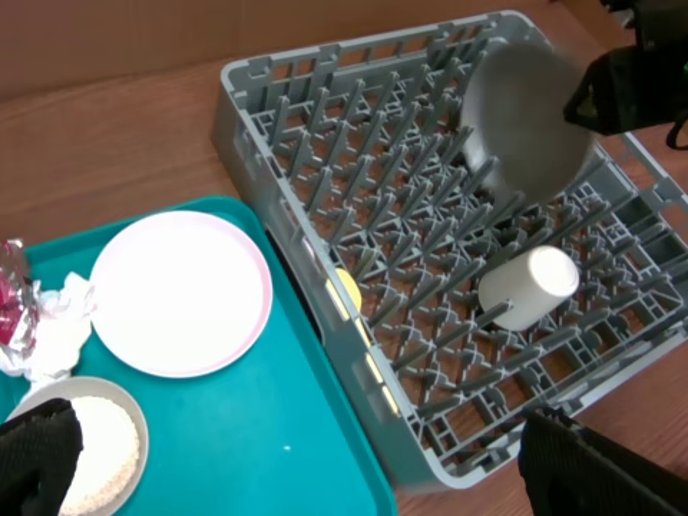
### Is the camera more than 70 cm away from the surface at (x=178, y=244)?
no

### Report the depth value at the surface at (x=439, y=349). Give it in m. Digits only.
0.525

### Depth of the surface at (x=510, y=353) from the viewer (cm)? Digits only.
55.7

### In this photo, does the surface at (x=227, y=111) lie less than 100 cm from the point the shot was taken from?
yes

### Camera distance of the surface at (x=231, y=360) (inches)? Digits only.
17.9

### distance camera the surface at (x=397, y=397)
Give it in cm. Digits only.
40.2

